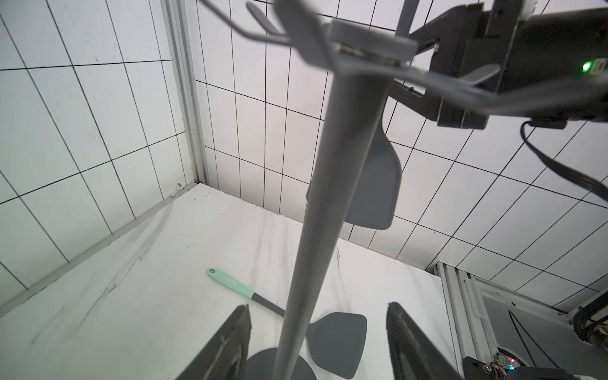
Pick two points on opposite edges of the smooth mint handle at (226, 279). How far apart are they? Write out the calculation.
Actual size ≈ 10.3 cm
Opposite edges: (207, 269), (252, 294)
Size in pixels = √((252 - 207)² + (294 - 269)²) = 51 px
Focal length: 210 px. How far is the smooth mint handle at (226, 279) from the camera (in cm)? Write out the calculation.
Distance = focal length · actual size / size in pixels = 210 · 10.3 / 51 = 42.4 cm
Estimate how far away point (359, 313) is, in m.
0.410
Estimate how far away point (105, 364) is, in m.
0.291
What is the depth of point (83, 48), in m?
0.350
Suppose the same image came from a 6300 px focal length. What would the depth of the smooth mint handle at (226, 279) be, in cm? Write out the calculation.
Distance = focal length · actual size / size in pixels = 6300 · 10.3 / 51 = 1272.4 cm
